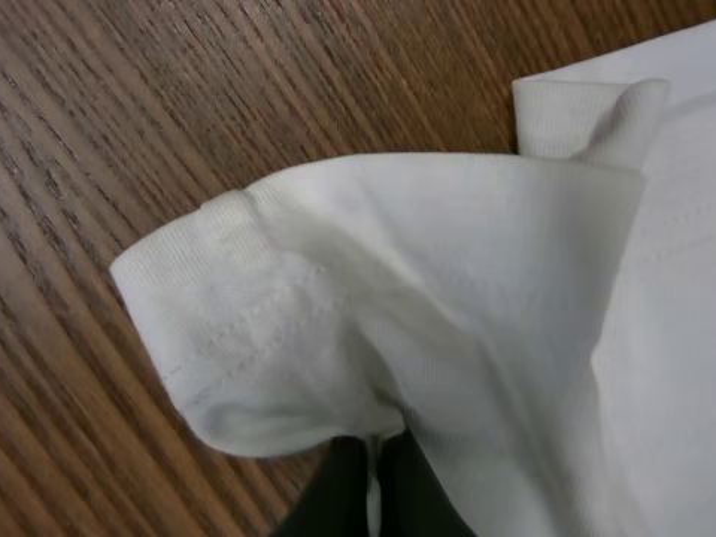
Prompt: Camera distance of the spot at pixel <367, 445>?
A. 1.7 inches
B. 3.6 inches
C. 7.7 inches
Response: B

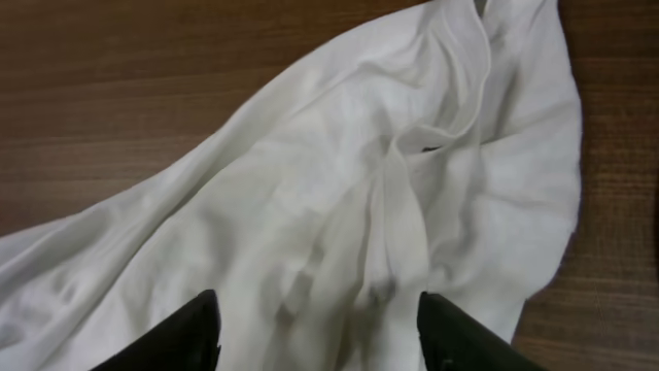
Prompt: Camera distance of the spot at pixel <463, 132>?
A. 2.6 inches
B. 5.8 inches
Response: B

